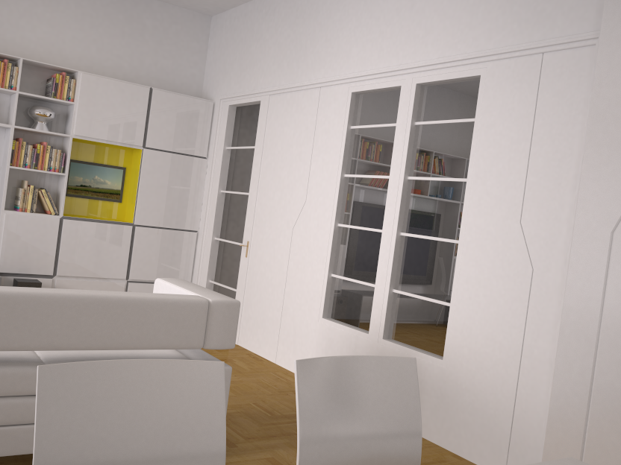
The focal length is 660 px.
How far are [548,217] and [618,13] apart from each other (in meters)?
1.11

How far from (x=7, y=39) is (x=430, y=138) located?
4.49m

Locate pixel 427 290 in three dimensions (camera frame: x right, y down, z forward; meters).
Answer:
(0.79, 0.39, 4.47)

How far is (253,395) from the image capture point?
4801 mm

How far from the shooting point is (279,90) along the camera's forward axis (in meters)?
6.23

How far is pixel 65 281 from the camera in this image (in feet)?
22.0

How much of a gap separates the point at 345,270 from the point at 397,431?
317 centimetres

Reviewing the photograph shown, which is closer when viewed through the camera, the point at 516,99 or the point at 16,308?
the point at 16,308

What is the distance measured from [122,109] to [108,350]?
404 cm

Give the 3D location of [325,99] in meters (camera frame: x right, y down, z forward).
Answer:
(0.13, -1.13, 5.61)

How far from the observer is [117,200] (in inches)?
284

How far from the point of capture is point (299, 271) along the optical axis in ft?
18.7

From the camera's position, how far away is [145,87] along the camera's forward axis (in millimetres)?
6970

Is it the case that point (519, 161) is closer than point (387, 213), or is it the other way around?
point (519, 161)

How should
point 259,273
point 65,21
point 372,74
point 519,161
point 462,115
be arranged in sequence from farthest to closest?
point 65,21 → point 259,273 → point 372,74 → point 462,115 → point 519,161

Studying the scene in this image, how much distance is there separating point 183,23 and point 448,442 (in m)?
5.53

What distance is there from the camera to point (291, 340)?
18.7 feet

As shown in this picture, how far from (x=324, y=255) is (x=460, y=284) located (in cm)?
151

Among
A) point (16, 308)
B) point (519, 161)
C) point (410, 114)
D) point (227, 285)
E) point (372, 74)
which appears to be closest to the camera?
point (16, 308)

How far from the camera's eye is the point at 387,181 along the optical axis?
4921mm

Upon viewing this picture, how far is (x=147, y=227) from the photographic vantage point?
7132 millimetres

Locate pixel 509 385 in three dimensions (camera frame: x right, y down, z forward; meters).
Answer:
(1.14, 0.88, 3.79)

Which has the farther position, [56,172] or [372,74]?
[56,172]
